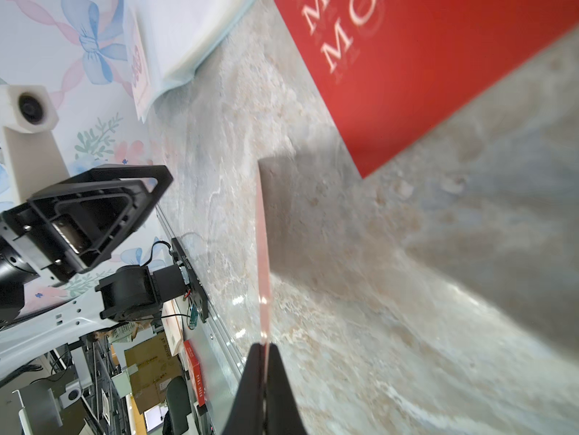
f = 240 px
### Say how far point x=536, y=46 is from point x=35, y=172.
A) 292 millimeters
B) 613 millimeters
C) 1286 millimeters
A

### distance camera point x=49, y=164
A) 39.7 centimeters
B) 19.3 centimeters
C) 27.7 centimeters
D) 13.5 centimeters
B

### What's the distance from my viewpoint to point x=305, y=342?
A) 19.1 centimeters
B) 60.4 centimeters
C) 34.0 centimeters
A

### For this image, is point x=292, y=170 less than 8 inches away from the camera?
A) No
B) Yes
B

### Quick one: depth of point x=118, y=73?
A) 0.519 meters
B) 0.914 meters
A

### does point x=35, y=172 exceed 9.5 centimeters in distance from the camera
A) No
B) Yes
B

